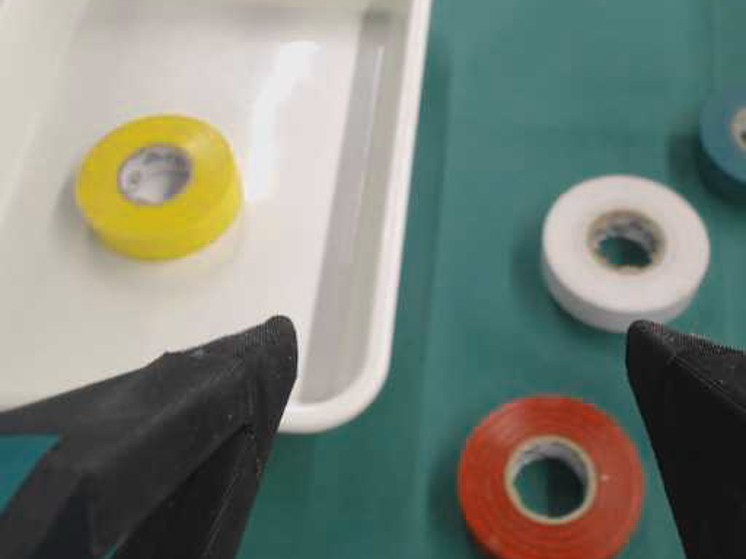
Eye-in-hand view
- Which is closer to where the photo was taken from, the red tape at [551, 550] or the yellow tape at [177, 156]?
- The red tape.
- Does the yellow tape at [177, 156] fit in 0.04 m of space side to side?
- No.
- Tell me the width of the red tape at [551, 550] in the real world. (Unit: metres)
- 0.073 m.
